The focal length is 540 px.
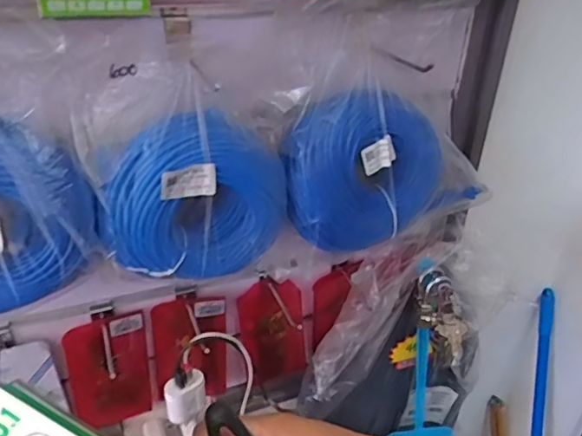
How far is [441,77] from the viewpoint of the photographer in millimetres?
602

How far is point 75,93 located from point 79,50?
0.111ft

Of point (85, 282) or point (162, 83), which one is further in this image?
point (85, 282)

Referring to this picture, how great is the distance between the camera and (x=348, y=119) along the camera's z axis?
0.53 metres

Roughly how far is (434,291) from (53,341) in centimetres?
45.6

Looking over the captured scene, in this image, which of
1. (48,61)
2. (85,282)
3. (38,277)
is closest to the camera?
(48,61)

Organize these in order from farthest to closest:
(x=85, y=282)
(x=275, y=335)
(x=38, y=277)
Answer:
1. (x=275, y=335)
2. (x=85, y=282)
3. (x=38, y=277)

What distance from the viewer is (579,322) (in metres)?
1.11

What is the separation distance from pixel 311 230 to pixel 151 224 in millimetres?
167

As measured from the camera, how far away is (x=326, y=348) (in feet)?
2.25

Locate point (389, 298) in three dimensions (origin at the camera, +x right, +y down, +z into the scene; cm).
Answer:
(12.3, 10.1, 66.3)

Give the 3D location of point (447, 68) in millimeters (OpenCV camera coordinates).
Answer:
(176, -167, 593)

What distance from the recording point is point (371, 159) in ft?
1.83

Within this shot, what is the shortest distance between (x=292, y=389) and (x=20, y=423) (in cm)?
58.8

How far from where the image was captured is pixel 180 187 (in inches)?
19.01

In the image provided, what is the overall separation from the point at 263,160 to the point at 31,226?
0.21m

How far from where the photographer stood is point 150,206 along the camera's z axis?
479 millimetres

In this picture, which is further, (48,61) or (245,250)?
(245,250)

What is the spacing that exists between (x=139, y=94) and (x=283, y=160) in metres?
0.15

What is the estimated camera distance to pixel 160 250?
50.7 centimetres

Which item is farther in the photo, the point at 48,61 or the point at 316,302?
the point at 316,302

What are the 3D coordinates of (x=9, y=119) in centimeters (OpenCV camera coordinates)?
(-21.2, -7.5, 42.7)

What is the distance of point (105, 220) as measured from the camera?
1.565 feet
